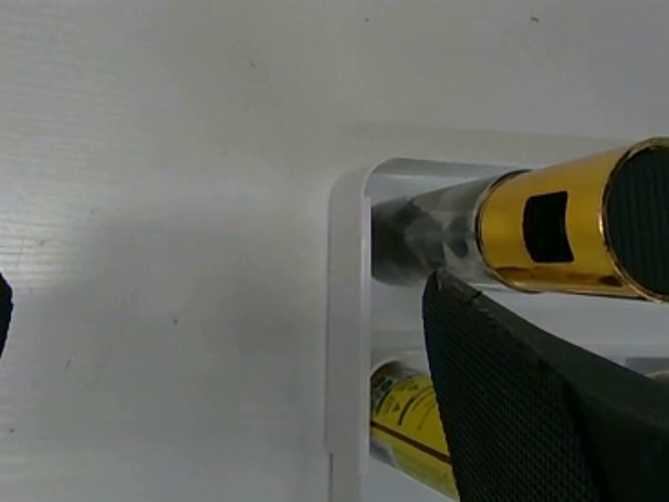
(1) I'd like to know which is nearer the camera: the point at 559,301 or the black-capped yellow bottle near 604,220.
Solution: the black-capped yellow bottle near 604,220
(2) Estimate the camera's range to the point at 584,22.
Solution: 399 mm
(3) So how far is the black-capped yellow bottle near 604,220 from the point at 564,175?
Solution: 24 mm
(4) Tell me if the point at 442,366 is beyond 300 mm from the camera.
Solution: no
